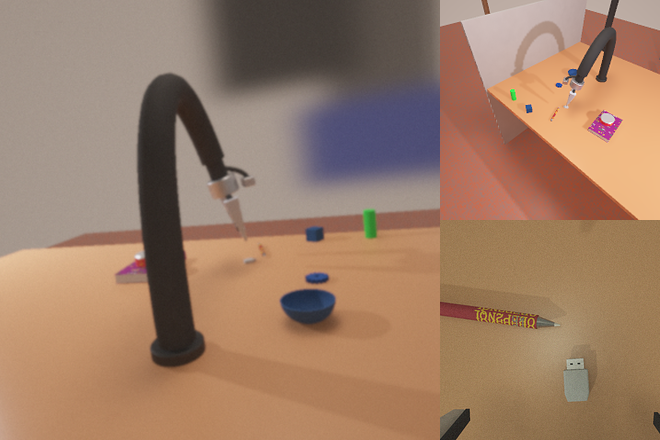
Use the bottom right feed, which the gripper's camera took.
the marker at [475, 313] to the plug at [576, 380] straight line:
10 centimetres
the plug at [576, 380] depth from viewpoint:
20 centimetres
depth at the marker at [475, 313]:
21 centimetres
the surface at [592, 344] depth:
21 centimetres
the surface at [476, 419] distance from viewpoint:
21 centimetres
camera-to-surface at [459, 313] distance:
21 centimetres
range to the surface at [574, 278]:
21 centimetres
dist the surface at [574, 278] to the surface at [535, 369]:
9 centimetres
